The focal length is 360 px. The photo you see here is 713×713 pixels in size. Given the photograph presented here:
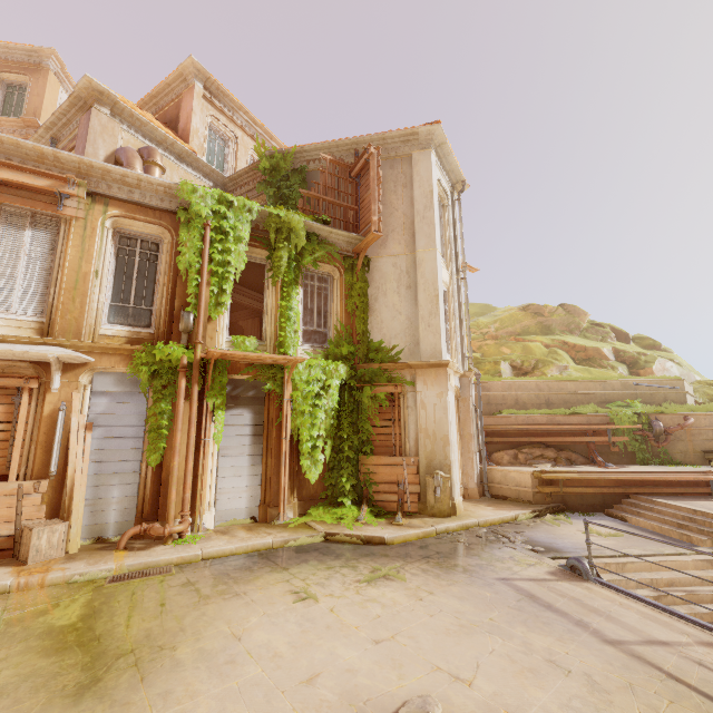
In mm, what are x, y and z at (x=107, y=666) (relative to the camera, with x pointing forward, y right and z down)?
(4152, -2900, 3614)

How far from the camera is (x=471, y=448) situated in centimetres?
1290

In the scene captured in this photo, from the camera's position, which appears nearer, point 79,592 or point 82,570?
point 79,592

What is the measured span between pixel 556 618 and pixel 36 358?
1079 centimetres

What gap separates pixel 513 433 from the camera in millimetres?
14797

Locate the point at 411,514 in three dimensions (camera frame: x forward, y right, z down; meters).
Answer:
(10.41, 1.61, 4.60)

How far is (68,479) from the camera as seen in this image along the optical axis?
779 cm

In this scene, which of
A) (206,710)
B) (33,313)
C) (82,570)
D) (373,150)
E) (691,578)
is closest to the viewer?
(206,710)

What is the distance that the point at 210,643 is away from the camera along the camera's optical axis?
15.0ft

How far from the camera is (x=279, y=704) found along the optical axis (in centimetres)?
357

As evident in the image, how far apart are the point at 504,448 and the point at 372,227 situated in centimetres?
1029

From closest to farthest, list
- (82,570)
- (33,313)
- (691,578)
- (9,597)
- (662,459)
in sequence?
(9,597)
(82,570)
(691,578)
(33,313)
(662,459)

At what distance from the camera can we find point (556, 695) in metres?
3.66

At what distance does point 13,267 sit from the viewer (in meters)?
8.44

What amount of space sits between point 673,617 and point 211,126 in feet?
67.3

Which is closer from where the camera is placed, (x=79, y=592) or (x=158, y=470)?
(x=79, y=592)

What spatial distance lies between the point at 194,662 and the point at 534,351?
24436 mm

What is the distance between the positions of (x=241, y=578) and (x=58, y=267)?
8291 mm

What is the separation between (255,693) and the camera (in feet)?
12.2

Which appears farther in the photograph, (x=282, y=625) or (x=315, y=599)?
(x=315, y=599)

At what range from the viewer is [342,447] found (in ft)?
36.0

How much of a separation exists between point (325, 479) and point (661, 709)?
8399 millimetres

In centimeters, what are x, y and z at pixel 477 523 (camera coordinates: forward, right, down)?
(970, 329, 453)
